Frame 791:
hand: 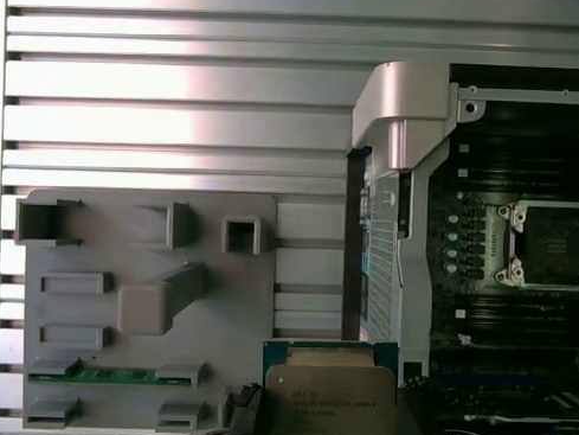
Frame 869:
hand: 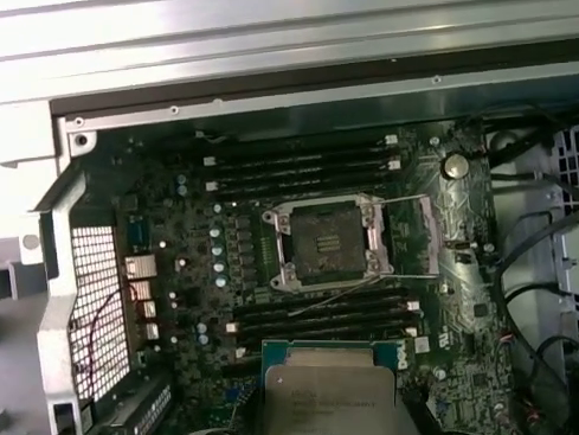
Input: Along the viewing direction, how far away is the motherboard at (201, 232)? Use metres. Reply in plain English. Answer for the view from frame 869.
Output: Approximately 0.395 m.
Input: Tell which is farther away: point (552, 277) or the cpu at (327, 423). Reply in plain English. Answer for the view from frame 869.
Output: Point (552, 277), by depth.
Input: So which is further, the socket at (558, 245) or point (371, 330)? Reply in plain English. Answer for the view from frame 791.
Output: It would be the socket at (558, 245).
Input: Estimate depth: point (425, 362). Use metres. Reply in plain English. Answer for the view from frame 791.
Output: About 0.244 m from the camera.
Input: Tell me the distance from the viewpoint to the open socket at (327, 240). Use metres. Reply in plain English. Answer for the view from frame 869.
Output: Roughly 0.391 m from the viewpoint.
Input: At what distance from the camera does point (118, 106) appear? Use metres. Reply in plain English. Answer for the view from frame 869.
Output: Roughly 0.244 m from the viewpoint.
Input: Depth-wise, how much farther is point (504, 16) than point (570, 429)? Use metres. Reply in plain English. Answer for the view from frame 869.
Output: The gap is 0.068 m.
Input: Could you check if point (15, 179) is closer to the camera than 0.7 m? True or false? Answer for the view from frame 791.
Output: true
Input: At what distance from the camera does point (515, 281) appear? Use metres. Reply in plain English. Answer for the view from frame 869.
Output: Its depth is about 0.405 m.
